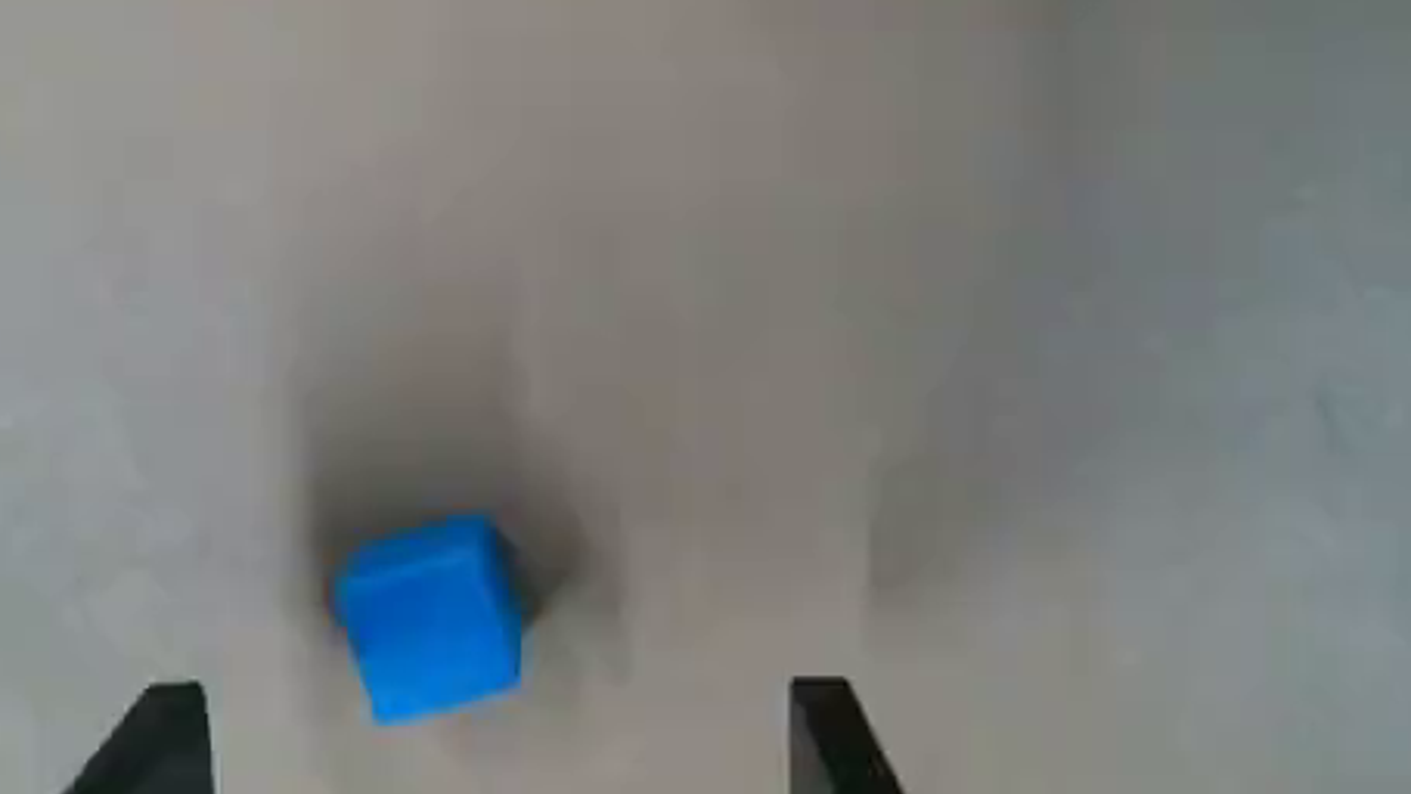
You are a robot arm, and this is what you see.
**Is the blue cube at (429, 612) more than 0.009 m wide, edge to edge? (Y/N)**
Y

